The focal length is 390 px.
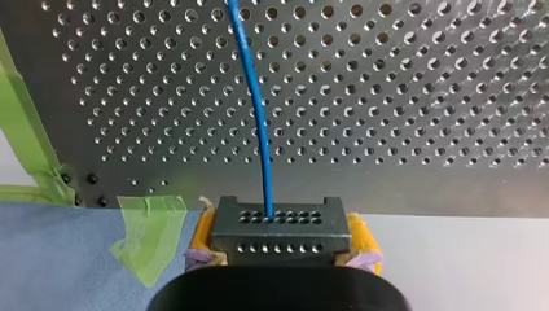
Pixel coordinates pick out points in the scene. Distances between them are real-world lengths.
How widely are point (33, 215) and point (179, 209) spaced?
219 mm

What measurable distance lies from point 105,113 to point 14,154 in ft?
0.405

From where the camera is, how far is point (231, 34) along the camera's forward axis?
29.5 centimetres

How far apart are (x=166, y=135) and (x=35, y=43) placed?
124mm

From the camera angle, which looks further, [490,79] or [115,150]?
[115,150]

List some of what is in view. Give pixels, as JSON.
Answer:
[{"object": "connector", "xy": [280, 226]}]

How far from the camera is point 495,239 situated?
1.317 ft

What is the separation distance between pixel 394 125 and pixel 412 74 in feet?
0.150

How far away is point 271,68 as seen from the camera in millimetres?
312

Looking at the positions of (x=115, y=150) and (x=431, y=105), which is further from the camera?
(x=115, y=150)

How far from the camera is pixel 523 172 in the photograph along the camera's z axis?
0.349 metres

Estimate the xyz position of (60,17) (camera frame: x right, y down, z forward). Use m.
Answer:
(-0.165, -0.114, 0.299)

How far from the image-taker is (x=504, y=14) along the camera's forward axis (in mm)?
271

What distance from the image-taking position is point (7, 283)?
52.6 cm

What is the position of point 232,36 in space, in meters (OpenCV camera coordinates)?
(-0.033, -0.098, 0.296)

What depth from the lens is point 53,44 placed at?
313 mm

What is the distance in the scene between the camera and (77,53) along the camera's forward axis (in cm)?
31.6

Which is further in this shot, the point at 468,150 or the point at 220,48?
the point at 468,150
